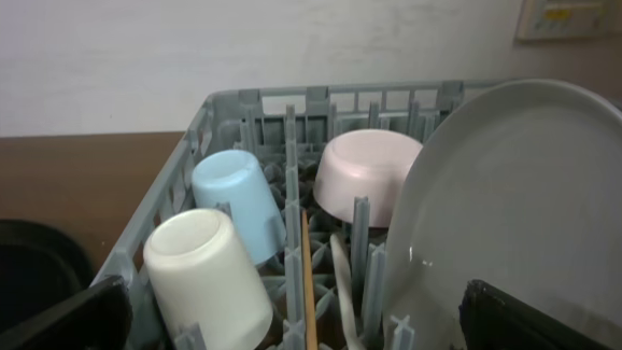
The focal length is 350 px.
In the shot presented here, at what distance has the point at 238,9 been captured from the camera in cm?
52.3

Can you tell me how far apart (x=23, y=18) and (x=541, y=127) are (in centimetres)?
69.9

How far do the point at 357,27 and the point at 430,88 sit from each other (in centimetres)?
15.2

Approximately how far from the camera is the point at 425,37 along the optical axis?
0.55m

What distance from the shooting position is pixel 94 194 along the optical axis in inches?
17.65

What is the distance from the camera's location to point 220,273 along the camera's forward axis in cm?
20.5

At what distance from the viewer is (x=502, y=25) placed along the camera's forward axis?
0.54m

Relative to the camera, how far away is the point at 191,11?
52.1 centimetres

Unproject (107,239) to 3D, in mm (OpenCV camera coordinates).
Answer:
(-223, 71, 371)

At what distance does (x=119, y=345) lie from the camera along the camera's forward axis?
0.09 m

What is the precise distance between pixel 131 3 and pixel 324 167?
0.43 m

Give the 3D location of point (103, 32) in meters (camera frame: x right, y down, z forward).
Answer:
(-0.330, -0.226, 0.533)

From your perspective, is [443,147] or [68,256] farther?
[68,256]

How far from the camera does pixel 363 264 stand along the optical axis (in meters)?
0.29

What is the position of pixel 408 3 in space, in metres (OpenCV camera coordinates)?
(0.146, -0.257, 0.524)

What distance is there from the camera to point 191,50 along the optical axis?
55.1cm

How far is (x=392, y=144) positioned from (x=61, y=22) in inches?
21.61

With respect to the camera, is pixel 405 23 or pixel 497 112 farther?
pixel 405 23

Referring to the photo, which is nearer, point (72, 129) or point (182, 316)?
point (182, 316)

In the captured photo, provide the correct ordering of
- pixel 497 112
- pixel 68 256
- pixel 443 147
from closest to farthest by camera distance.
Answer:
1. pixel 497 112
2. pixel 443 147
3. pixel 68 256

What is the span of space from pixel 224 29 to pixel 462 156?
45.1cm

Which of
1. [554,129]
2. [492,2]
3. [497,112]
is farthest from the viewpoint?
[492,2]

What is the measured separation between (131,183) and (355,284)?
1.138 ft
